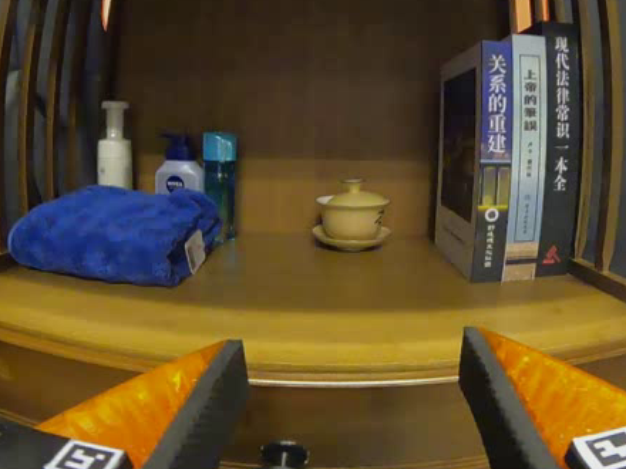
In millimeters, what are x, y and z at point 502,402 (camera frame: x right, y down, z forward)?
(45, 51, 103)

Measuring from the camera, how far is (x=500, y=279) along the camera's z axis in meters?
0.397

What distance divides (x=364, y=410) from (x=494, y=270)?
20.5 cm

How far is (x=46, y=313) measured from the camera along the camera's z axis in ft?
0.999

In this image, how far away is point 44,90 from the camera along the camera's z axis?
404 mm

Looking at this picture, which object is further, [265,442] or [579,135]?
[579,135]

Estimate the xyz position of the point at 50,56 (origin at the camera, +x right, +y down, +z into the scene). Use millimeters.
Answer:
(-281, -197, 397)

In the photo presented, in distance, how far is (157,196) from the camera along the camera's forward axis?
0.488 metres

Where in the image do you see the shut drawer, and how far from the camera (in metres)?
(352, 437), 0.268 metres

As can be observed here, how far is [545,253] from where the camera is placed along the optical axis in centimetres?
39.2

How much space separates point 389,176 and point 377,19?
0.240 m

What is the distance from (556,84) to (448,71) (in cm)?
14.5

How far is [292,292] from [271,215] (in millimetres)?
234

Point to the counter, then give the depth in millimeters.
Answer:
(309, 309), 353 millimeters

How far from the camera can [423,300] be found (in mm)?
365

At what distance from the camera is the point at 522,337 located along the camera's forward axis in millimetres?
284

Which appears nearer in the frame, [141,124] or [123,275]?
[123,275]

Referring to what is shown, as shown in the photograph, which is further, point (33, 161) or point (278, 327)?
point (33, 161)

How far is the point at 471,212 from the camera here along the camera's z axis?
1.314 feet
